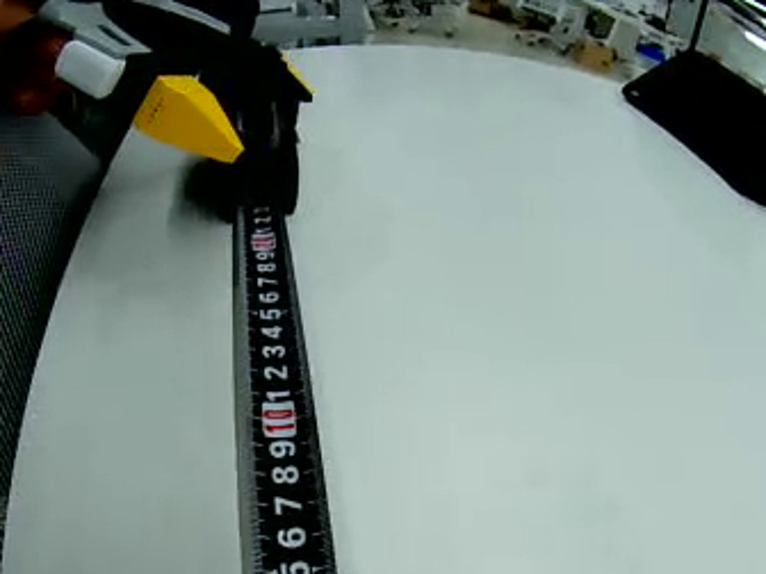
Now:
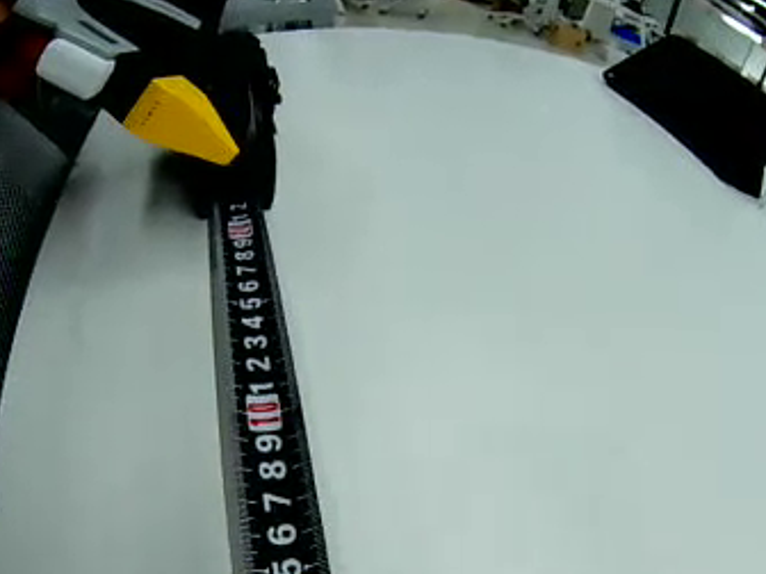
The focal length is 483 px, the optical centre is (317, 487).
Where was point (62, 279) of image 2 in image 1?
[93, 278]
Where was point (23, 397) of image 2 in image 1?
[50, 394]
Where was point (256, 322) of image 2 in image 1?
[275, 332]
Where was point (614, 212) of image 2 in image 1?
[636, 232]
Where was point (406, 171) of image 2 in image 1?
[431, 187]
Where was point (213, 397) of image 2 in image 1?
[230, 403]
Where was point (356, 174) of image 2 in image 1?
[381, 188]
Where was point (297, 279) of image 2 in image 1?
[317, 290]
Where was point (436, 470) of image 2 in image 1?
[445, 481]
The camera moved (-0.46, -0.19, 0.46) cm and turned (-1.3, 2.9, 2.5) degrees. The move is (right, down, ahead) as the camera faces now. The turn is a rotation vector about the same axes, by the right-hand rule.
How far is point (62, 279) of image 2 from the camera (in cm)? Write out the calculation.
In image 1: (93, 278)
Lens distortion: too large to triangulate
Depth by eye ≈ 19.5 cm
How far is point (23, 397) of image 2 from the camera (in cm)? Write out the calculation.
In image 1: (50, 394)
Lens distortion: too large to triangulate
Depth by eye ≈ 17.0 cm
